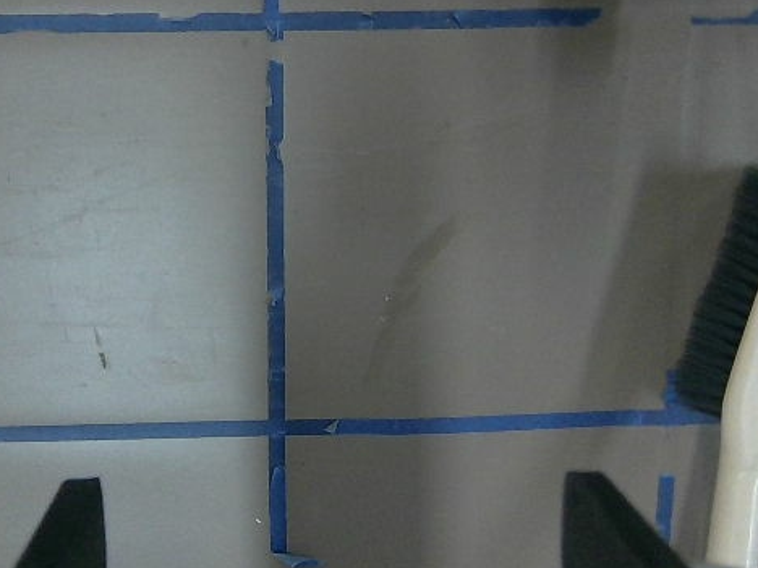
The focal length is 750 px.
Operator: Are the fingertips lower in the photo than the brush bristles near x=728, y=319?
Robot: Yes.
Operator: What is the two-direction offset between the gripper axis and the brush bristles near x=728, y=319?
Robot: 259 mm right and 31 mm down.
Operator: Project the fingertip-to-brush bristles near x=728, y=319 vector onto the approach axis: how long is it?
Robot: Approx. 288 mm.
